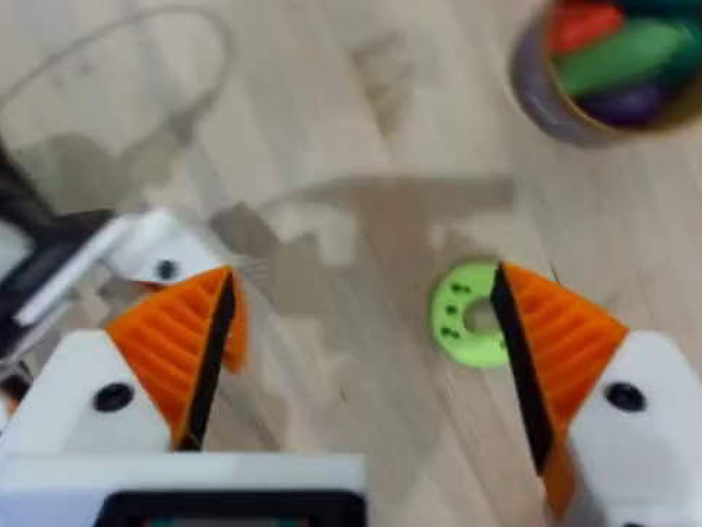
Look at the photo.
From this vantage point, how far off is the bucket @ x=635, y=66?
About 357 mm from the camera.

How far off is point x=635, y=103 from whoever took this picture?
Point x=635, y=103 sits about 379 mm away.

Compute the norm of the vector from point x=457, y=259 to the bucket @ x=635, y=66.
My estimate is 192 mm.

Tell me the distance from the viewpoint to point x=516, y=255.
That's 455 mm.

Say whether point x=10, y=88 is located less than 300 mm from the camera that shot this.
No

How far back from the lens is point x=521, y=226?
Around 451 mm.

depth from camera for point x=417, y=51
430 mm.

